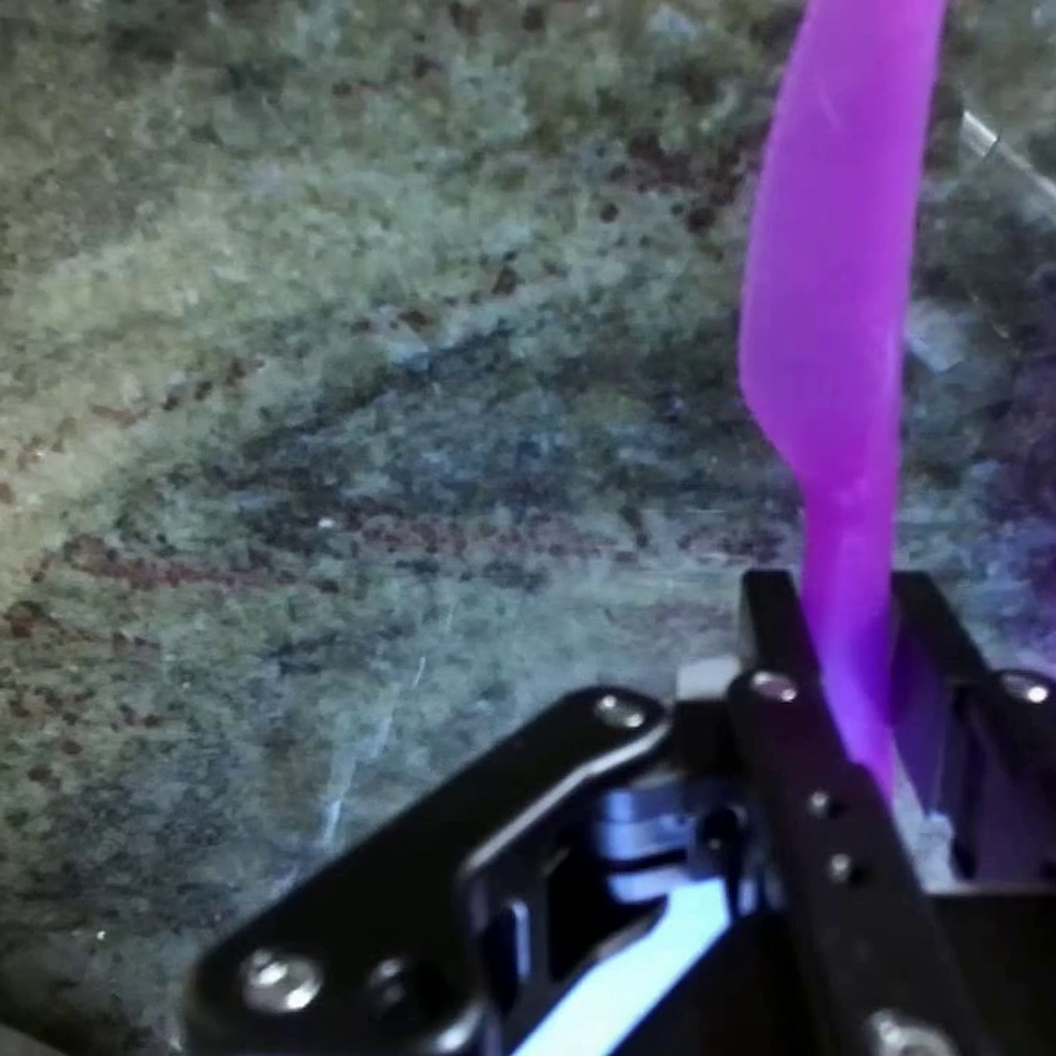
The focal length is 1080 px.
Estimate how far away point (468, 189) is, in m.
0.181
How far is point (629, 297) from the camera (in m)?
0.186
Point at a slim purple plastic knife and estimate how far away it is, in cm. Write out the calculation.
Pixel: (841, 170)
Opposite edges: (742, 385), (900, 396)
Size in the image = √((900 − 742)² + (396 − 385)²) = 158 px
True size ≈ 2.3 cm
Depth = focal length × true size / size in the image = 1080 × 2.3 / 158 = 15.7 cm
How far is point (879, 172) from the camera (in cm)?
14.9
